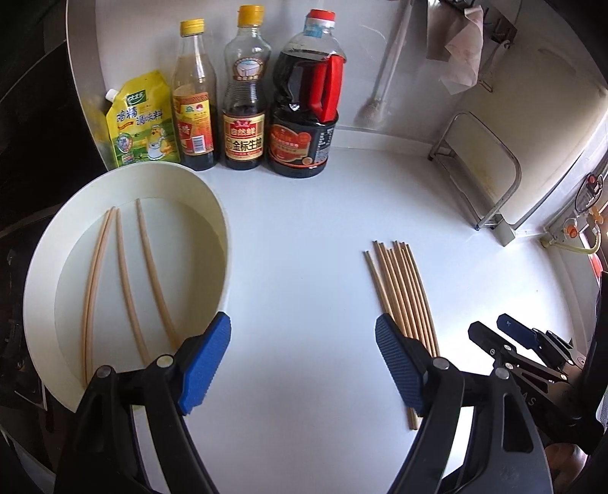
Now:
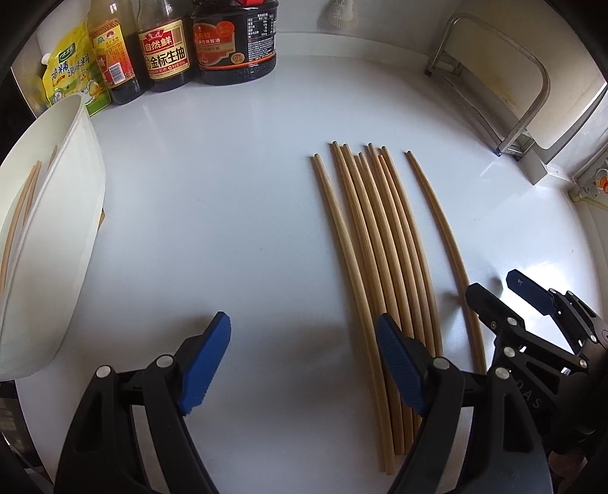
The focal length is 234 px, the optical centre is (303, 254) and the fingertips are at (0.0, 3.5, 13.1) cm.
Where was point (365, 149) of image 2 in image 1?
[393, 244]
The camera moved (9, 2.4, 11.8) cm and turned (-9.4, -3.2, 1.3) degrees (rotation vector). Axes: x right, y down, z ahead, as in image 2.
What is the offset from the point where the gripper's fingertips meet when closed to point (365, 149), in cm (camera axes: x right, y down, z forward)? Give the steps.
Same point in image 1: (393, 244)
Lens distortion: too large to triangulate
Depth ≈ 18.3 cm
Right of the camera ≈ 5.4 cm
Down from the camera ≈ -9.2 cm
From the fingertips = (right, down, depth) − fingertips = (5.4, -9.2, 18.3) − (0.0, 3.5, 13.1) = (5.4, -12.7, 5.2) cm
Is that point where the fingertips would close? no
